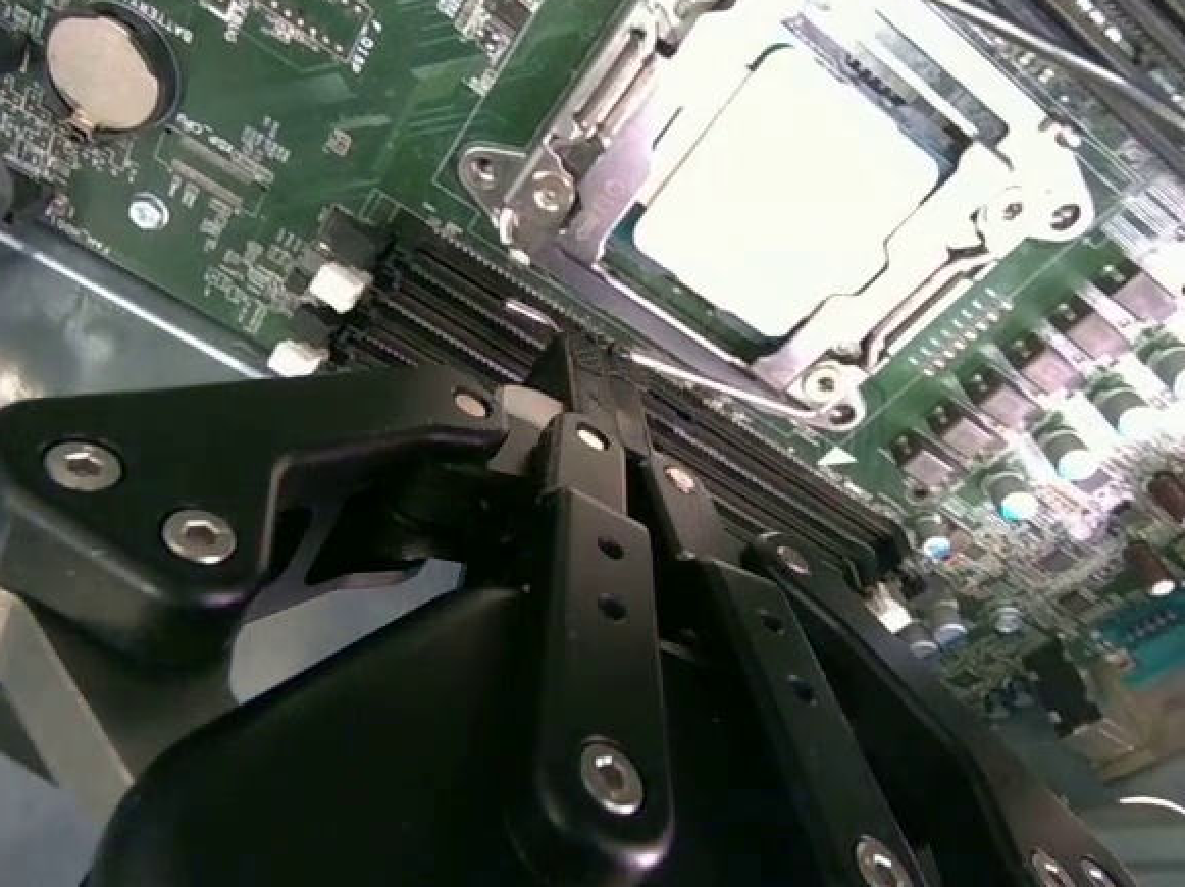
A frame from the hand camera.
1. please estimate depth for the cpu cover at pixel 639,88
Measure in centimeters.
Around 13.7 cm.
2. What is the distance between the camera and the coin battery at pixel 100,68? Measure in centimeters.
I'd estimate 14.2 cm.
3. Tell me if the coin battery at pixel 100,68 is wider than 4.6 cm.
No.
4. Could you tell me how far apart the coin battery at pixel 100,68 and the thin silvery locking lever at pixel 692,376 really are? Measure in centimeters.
Roughly 12.8 cm.
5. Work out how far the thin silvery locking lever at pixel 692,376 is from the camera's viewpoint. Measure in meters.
I'd say 0.176 m.
